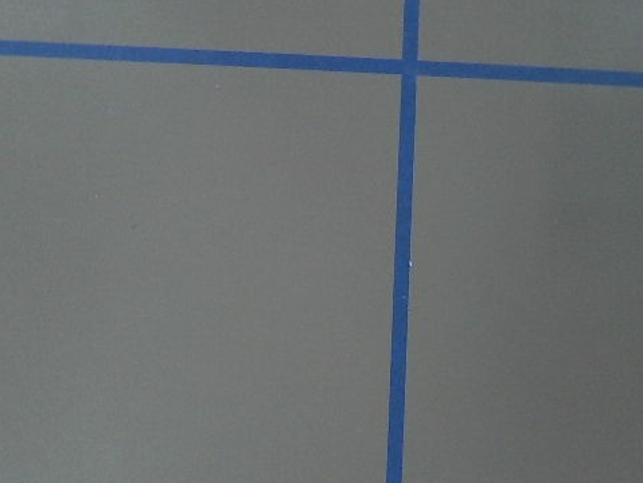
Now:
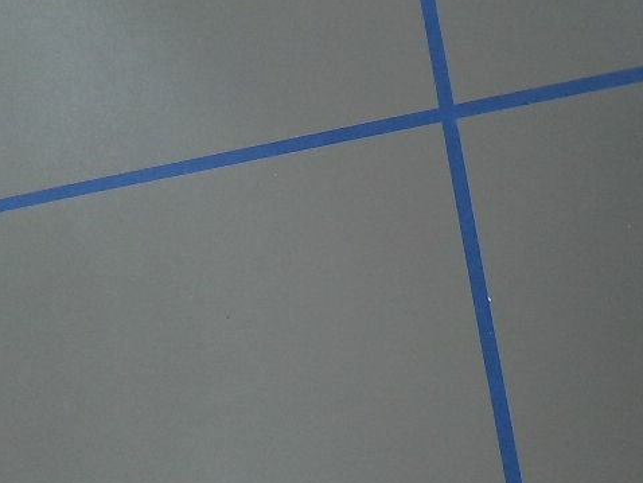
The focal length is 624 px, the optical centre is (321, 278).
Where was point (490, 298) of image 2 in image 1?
[411, 263]
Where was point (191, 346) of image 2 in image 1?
[86, 251]
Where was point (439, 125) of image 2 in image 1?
[398, 77]
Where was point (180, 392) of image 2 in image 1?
[65, 298]
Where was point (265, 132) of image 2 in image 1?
[215, 37]
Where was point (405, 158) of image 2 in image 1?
[357, 102]
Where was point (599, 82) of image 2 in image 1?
[558, 75]
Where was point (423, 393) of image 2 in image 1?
[325, 345]
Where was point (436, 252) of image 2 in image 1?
[368, 206]
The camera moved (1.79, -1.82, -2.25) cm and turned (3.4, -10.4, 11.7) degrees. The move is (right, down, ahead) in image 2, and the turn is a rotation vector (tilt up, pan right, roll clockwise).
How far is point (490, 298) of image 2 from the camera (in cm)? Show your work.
Same point in image 1: (411, 263)
Lens distortion: small
Without the rotation = (411, 263) rotated by (-3.4, 10.4, -11.7) degrees = (529, 269)
Parallax in x = 529 - 490 = 39 px
Pixels from centre = 529 - 321 = 208 px
Depth = (focal length × move right - pixels from centre × move ahead) / parallax = (624 × 1.79 - 208 × (-2.25)) / 39 = (1116.96 - (-468)) / 39 = 1584.96 / 39 = 40.6 cm
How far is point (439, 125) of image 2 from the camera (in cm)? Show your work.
Same point in image 1: (398, 77)
Lens distortion: small
Without the rotation = (398, 77) rotated by (-3.4, 10.4, -11.7) degrees = (473, 88)
Parallax in y = 88 - 125 = -37 px
Pixels from centre = 88 - 278 = -190 px
Depth = (focal length × move down - pixels from centre × move ahead) / parallax = (624 × (-1.82) - (-190) × (-2.25)) / (-37) = (-1135.68 - 427.5) / (-37) = -1563.18 / (-37) = 42.2 cm
